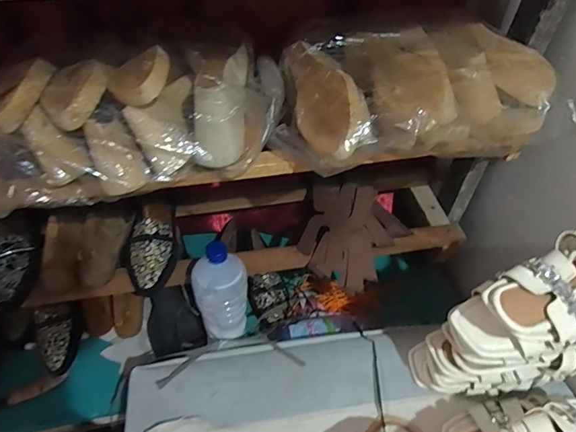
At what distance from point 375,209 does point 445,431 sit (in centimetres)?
38.6

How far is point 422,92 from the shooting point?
18.38 inches

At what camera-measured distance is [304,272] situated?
0.915m

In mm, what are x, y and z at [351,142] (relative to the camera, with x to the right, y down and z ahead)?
(71, -82, 463)

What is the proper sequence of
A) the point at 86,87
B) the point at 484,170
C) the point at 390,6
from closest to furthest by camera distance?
the point at 86,87 → the point at 390,6 → the point at 484,170

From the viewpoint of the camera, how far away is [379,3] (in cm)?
66.4

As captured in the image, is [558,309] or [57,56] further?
[57,56]

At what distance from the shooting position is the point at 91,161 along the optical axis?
0.474 metres

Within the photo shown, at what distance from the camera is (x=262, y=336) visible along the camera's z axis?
69.5cm

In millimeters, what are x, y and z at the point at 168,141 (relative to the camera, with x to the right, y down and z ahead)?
(-137, -85, 474)

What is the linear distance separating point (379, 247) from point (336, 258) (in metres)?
0.086

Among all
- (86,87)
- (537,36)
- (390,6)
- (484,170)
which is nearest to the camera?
(86,87)

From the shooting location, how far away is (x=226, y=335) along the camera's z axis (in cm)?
70.2

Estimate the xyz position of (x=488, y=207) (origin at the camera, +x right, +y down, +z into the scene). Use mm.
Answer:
(401, -17, 825)

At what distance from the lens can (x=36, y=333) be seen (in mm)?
747

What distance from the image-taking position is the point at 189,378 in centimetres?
63.0

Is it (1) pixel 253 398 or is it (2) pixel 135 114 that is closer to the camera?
(2) pixel 135 114

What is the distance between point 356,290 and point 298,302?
0.179 metres

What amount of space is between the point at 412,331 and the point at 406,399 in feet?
0.401

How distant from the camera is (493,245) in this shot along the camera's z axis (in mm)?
826

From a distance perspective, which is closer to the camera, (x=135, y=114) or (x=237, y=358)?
(x=135, y=114)

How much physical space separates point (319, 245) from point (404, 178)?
0.889ft

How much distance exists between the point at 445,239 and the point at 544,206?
0.178 meters
